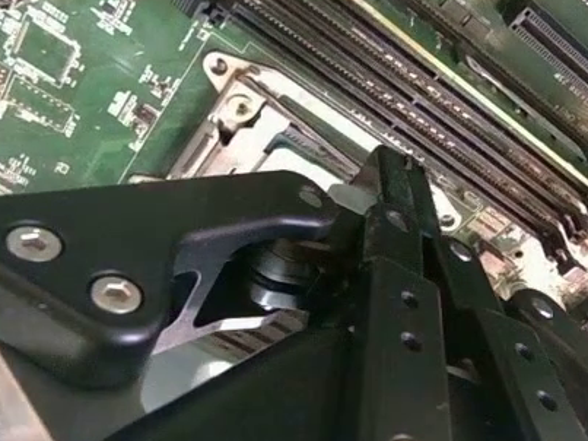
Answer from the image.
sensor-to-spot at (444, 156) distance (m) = 0.188
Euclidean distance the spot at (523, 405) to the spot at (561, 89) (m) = 0.129
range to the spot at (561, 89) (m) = 0.174
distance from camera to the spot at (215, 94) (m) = 0.190
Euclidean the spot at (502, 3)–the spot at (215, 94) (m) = 0.093
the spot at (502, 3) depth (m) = 0.161
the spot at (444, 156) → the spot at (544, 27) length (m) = 0.052
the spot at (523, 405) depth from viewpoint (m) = 0.076
